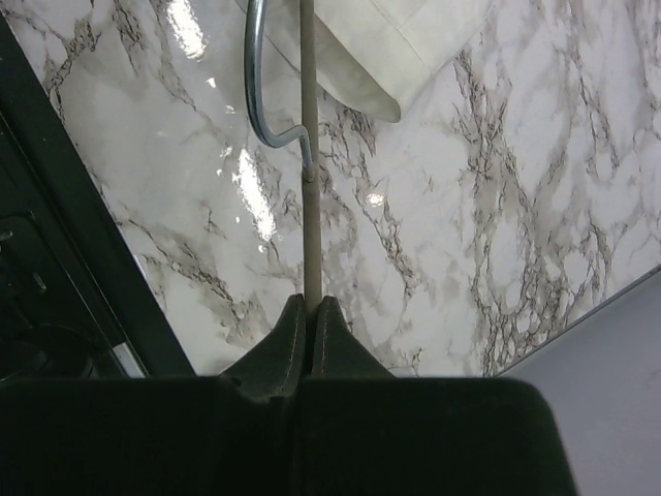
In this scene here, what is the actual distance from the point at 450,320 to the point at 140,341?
0.974ft

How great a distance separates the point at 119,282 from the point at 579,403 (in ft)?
1.681

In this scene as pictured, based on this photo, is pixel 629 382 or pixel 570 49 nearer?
pixel 570 49

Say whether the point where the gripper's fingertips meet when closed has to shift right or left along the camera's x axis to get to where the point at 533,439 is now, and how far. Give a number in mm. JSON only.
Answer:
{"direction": "right", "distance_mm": 21}

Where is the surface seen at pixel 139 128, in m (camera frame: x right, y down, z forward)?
(-0.132, -0.083, 0.275)

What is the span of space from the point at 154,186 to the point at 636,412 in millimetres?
543

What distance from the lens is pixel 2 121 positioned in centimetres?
24.7

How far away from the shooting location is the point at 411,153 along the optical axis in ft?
1.196

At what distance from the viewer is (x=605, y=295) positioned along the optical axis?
0.529m

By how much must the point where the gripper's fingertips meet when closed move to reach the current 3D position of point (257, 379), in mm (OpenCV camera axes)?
(-8, 4, -74)

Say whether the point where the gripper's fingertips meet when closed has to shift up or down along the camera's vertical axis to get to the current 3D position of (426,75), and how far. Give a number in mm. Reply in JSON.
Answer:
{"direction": "up", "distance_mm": 136}

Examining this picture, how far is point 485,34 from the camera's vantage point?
36.8 centimetres

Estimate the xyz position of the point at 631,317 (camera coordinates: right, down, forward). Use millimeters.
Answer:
(429, 97, 576)

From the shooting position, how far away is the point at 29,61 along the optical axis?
0.244 meters

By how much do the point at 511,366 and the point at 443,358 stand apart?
111mm

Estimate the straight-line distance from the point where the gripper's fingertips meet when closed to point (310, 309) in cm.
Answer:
2.3

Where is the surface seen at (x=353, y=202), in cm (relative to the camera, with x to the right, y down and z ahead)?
(1.8, -4.2, 35.2)

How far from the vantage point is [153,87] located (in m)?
0.273

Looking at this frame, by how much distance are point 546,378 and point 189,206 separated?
48.8cm

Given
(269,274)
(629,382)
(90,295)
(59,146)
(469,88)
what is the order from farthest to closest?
(629,382), (469,88), (269,274), (90,295), (59,146)

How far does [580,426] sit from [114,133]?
21.32 inches

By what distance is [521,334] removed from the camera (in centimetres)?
47.9

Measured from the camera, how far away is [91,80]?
0.258 m

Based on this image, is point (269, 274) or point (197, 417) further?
point (269, 274)

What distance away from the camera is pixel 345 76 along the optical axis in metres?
0.306

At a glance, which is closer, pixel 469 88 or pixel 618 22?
pixel 469 88

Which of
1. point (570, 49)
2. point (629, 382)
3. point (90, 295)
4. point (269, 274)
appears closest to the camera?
point (90, 295)
